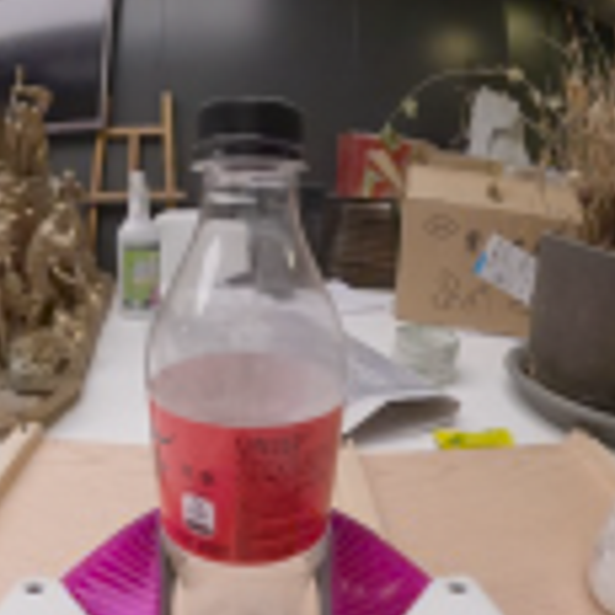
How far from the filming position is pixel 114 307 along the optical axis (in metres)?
0.752

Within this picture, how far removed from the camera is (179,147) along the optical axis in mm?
2204

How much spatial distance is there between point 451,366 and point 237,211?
0.503 metres

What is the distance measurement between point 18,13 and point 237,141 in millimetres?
2705

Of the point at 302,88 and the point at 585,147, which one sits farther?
the point at 302,88

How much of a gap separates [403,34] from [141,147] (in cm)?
157.1

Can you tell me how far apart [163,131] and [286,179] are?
2294mm

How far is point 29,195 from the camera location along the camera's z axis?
0.501 metres

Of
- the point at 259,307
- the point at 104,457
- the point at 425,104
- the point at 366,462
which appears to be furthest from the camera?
the point at 425,104

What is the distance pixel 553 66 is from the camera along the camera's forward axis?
262.5cm

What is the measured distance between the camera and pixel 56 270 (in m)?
0.562

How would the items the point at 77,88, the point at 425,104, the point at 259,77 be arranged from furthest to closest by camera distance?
the point at 425,104, the point at 259,77, the point at 77,88

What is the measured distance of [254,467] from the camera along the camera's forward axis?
0.311 feet

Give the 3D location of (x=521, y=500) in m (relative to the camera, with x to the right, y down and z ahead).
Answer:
(0.182, 0.154, 0.334)

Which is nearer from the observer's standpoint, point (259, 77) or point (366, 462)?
point (366, 462)

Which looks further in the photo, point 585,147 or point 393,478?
point 585,147

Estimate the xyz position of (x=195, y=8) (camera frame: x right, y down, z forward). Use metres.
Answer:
(-0.527, -1.578, 2.021)

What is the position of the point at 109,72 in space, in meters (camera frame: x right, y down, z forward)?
(-0.953, -1.210, 1.988)

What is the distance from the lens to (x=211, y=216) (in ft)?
0.330

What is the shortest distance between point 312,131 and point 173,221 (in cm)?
104.5

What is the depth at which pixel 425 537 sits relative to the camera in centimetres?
29.3

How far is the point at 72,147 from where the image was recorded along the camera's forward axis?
2086mm

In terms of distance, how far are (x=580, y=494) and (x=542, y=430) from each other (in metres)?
0.121
